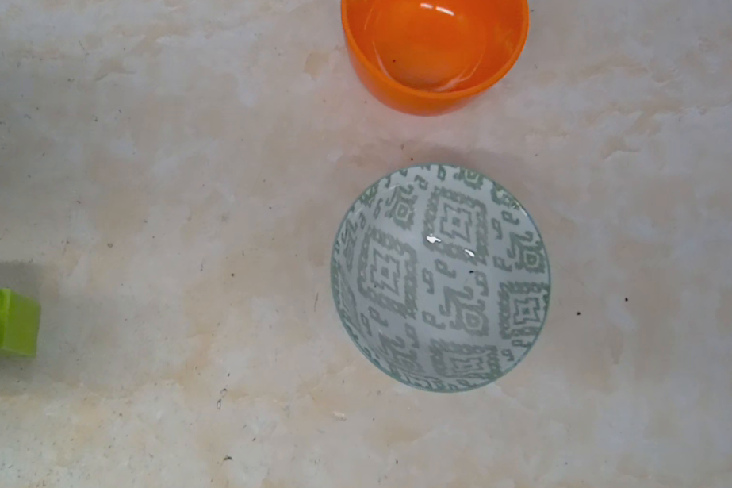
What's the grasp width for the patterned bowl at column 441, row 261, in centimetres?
11.4 cm
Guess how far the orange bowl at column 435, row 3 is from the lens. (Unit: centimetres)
34.2 cm
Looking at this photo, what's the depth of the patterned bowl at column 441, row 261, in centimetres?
31.7 cm
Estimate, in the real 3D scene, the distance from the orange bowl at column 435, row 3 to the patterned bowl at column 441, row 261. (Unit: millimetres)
157 mm
